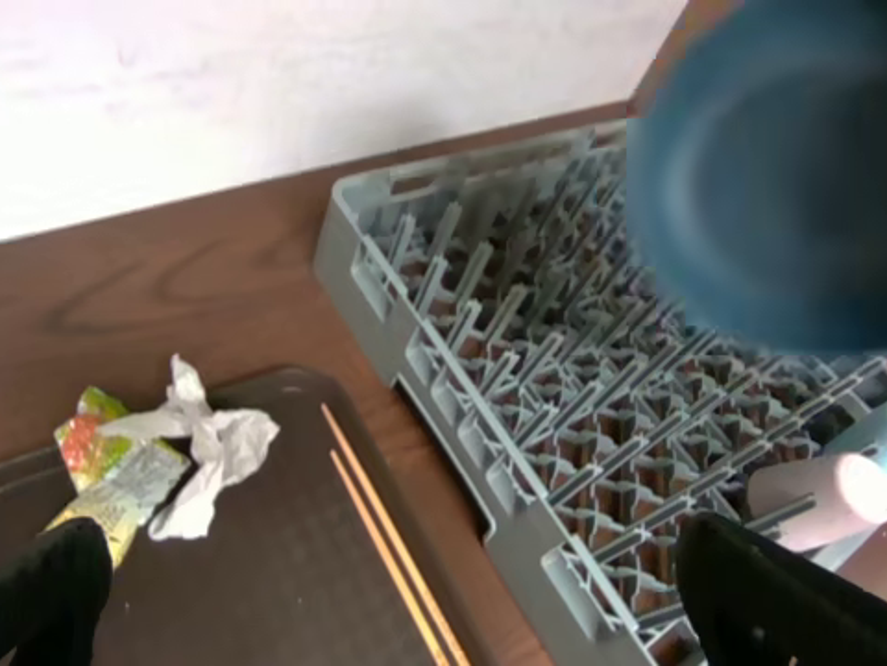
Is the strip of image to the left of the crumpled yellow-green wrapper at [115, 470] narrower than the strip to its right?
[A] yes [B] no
A
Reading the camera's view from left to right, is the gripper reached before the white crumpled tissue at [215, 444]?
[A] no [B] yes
A
